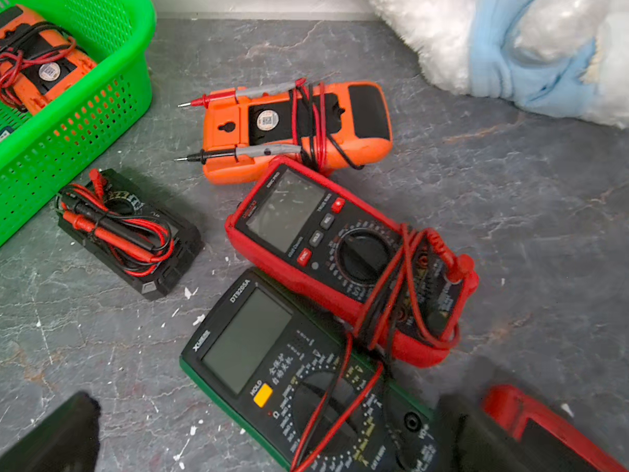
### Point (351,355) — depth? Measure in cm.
24.3 centimeters.

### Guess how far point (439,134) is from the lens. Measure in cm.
35.6 centimeters.

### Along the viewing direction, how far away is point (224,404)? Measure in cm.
23.2 centimeters.

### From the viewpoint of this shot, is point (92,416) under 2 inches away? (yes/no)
No.

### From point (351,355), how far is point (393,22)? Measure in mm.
270 millimeters.

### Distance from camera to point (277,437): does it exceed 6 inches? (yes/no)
Yes.

